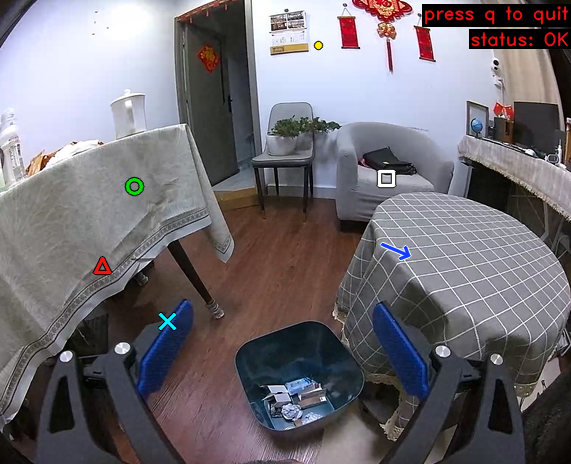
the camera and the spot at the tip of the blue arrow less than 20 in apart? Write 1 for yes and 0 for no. 1
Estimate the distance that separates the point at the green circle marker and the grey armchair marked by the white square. 48.8 in
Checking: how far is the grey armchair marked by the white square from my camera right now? 47.7 in
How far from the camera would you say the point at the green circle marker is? 15.6 in
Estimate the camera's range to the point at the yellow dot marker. 52.5 in
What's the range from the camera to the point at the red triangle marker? 12.8 in
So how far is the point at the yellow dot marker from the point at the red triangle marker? 76.3 in
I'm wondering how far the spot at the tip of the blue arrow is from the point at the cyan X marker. 12.2 in
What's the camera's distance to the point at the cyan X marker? 3.4 in
